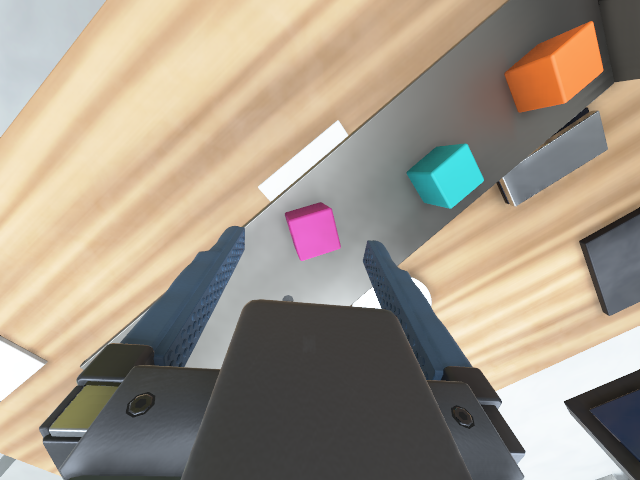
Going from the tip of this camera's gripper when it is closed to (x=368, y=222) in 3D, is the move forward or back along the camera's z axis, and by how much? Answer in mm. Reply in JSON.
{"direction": "forward", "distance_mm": 63}

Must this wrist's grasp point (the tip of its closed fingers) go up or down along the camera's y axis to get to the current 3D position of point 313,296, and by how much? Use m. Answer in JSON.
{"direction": "down", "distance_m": 0.051}

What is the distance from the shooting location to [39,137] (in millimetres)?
291

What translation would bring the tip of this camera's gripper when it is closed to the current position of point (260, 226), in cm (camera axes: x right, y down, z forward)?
(-4.1, -1.5, 4.2)

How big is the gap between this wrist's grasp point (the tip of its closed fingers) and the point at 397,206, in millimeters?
110

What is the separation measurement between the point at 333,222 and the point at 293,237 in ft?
0.105

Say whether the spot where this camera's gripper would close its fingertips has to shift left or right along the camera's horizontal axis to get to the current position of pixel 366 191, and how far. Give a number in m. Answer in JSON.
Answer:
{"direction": "right", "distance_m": 0.051}

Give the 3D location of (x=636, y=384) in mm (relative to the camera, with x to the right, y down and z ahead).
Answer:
(367, 168, 289)

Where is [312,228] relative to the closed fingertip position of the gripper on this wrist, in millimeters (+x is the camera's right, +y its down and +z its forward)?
(4, -12, 17)

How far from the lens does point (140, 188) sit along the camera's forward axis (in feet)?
1.051

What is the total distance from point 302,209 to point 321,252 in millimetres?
39

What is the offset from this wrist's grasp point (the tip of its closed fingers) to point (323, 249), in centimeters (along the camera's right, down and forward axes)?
(1.2, 0.4, 2.3)

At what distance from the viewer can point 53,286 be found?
0.374 metres

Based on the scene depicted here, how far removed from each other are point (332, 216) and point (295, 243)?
0.034 meters

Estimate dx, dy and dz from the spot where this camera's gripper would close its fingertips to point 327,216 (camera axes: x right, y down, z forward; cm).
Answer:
(1.5, -2.1, 1.7)

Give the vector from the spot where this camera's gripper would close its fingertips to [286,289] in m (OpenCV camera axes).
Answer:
(-0.022, 0.043, 0.063)

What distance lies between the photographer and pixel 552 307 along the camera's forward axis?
0.436 metres

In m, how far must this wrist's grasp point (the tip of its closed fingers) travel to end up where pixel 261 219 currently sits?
0.060

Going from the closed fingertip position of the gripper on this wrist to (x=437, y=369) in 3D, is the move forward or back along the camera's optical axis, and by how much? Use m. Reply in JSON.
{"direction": "back", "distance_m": 0.089}

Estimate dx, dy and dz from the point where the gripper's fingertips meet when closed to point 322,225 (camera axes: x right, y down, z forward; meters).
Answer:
(0.011, -0.014, 0.018)
